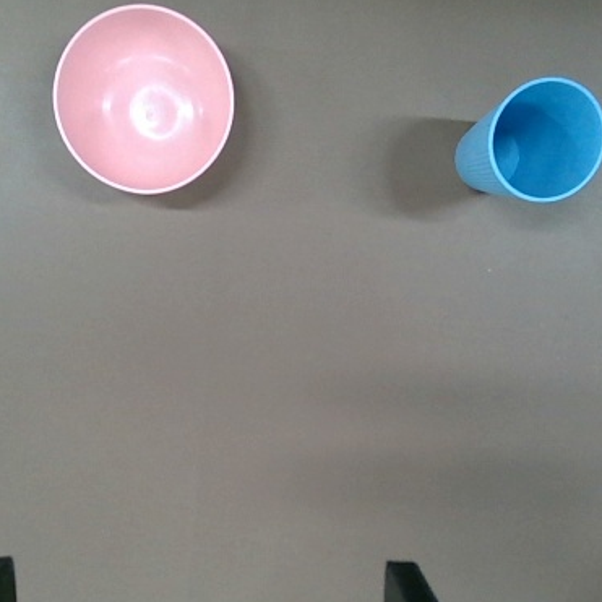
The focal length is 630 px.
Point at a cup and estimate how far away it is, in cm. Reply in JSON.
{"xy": [542, 138], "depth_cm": 49.4}
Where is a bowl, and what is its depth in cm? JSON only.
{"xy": [141, 99], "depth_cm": 50.6}
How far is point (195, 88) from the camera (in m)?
0.497
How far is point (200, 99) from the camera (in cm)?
49.9
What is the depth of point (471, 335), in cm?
56.2
